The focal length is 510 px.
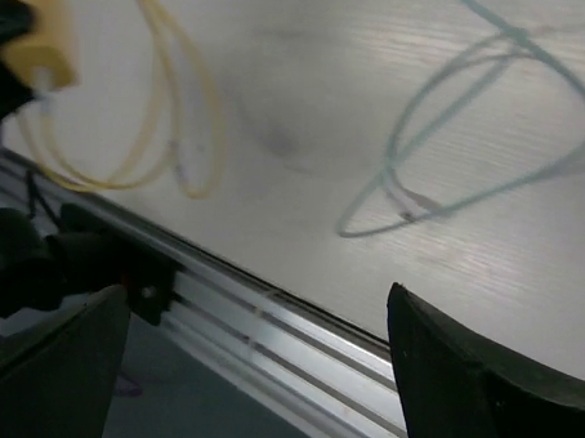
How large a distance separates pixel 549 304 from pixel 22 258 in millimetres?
384

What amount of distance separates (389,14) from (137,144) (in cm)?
28.2

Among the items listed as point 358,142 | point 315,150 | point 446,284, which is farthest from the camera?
point 315,150

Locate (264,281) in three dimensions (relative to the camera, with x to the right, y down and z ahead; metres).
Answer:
(-0.023, 0.051, 0.409)

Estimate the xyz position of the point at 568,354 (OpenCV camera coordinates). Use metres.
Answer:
(0.151, 0.074, 0.277)

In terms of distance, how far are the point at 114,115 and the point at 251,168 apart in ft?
0.660

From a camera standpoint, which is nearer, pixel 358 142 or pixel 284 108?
pixel 358 142

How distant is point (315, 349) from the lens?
0.379 metres

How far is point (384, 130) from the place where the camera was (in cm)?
33.7

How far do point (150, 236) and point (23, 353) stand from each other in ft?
1.338

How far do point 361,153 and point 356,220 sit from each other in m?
0.046

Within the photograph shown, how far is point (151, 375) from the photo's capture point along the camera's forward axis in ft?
1.659

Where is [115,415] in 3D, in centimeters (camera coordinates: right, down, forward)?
(-20.0, 22.1, 55.2)

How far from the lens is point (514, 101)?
288 mm

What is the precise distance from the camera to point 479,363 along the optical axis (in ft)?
0.292

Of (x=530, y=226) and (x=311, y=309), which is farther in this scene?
(x=311, y=309)

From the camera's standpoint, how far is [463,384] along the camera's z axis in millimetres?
88

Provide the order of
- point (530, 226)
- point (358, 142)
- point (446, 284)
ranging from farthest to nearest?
point (358, 142), point (446, 284), point (530, 226)

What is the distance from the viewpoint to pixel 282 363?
399 mm

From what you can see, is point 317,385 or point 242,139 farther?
point 242,139

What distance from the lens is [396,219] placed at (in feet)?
1.102

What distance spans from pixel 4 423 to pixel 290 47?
344 mm

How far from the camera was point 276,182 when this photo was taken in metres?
0.395
